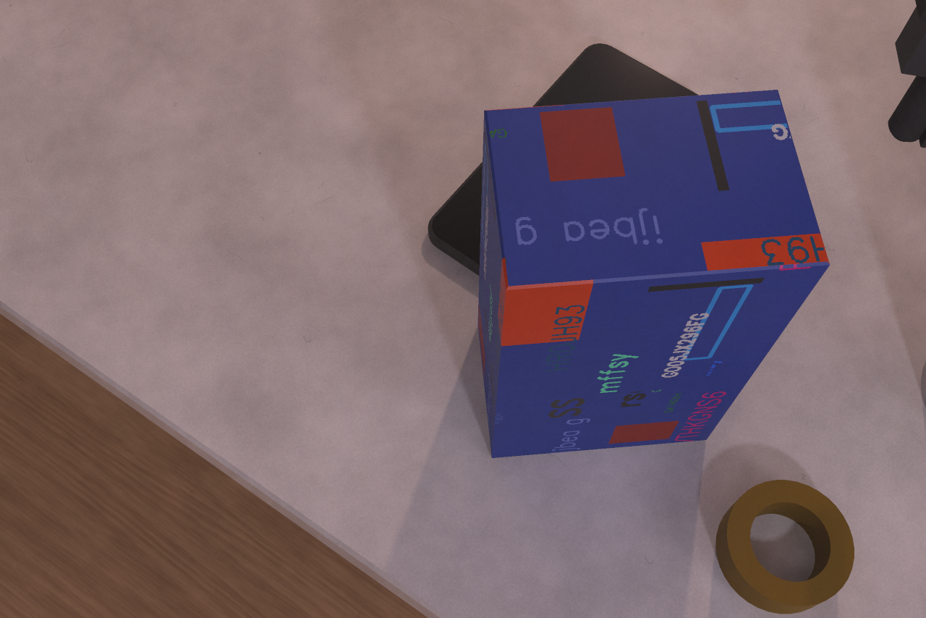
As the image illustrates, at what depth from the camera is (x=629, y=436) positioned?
15.94 inches

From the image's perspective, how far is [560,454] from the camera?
1.370ft

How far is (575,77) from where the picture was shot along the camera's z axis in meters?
0.50

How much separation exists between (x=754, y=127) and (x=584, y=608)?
205mm

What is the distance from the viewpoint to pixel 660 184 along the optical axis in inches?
11.40

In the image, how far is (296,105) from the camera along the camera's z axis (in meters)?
0.50

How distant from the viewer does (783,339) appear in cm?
44.2

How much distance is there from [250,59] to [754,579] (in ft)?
1.20

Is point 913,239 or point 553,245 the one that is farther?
point 913,239

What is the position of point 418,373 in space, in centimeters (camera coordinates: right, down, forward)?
(-2.0, 2.9, 43.5)

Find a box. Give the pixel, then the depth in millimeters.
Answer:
(636,265), 277 millimeters

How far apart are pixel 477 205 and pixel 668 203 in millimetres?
188

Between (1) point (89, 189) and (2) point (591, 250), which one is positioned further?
(1) point (89, 189)

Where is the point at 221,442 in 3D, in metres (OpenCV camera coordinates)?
(-0.107, 0.059, 0.420)

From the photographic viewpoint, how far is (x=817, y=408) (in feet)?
1.40

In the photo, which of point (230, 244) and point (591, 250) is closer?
point (591, 250)

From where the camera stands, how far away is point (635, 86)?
1.635 ft

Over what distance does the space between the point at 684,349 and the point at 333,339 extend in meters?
0.18
